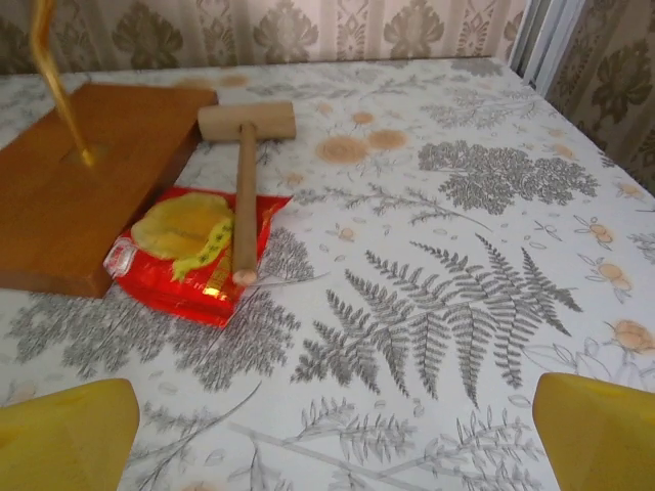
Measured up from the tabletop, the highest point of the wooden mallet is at 26 mm.
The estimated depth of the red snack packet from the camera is 201 mm.
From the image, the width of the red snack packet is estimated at 62 mm.
